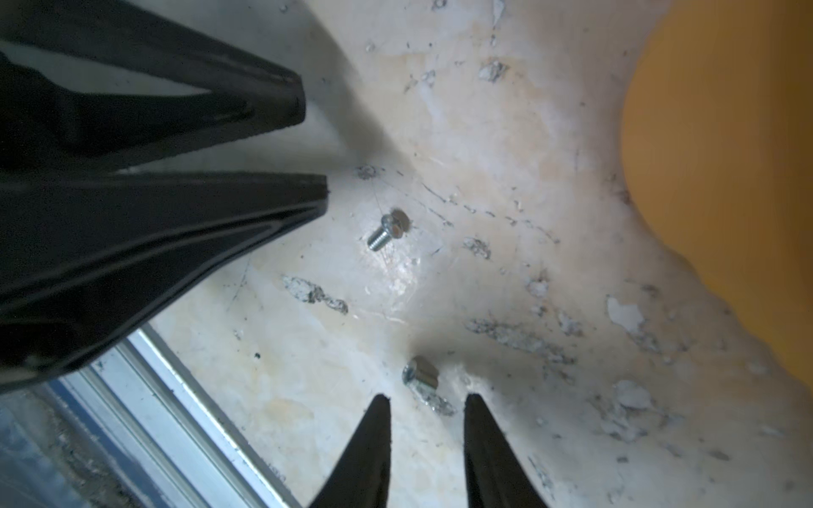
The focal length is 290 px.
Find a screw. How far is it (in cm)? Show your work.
Pixel: (391, 230)
Edge pixels: (376, 251), (397, 218)
Size in pixels = √((397 - 376)² + (251 - 218)²) = 39 px
True size ≈ 1.4 cm
Depth = focal length · true size / size in pixels = 290 · 1.4 / 39 = 10.4 cm
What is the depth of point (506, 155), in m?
0.092
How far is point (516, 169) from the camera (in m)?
0.092
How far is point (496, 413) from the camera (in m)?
0.110
